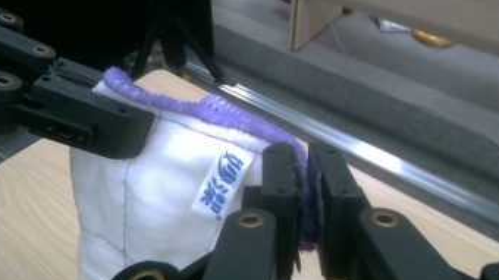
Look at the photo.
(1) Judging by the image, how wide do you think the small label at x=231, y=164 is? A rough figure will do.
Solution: Looks like 13 mm.
